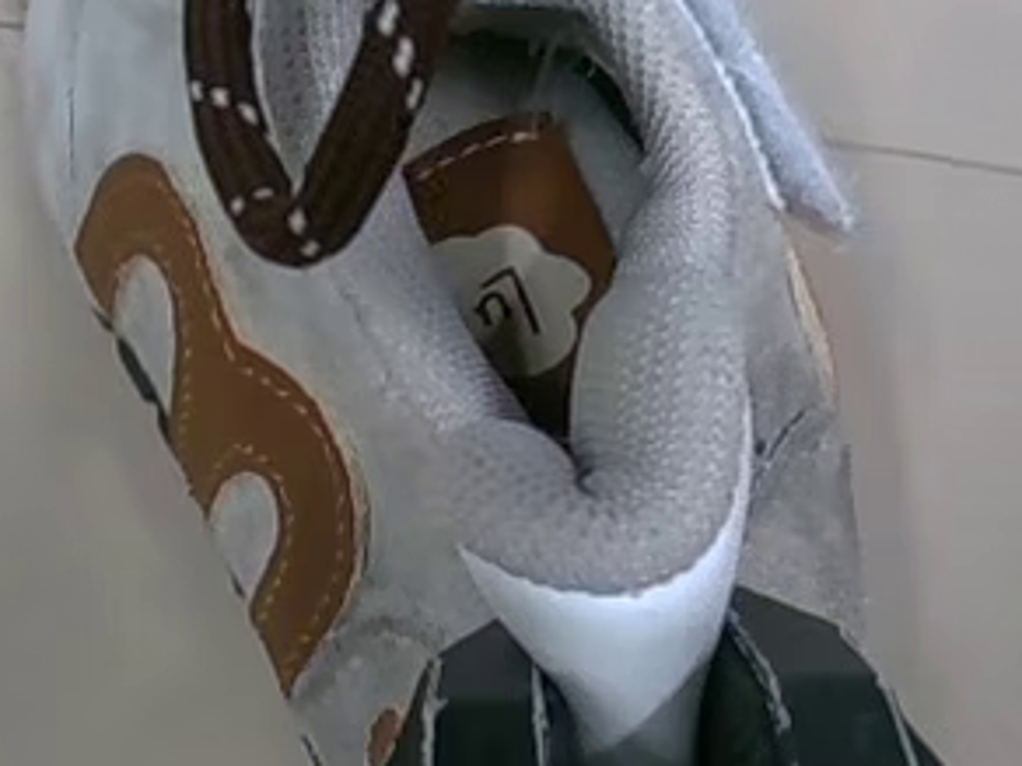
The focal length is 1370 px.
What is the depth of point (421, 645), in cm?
10.6
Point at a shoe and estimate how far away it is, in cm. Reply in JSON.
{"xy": [414, 334], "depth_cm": 10.8}
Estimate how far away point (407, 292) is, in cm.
10.9
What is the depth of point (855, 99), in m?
0.202
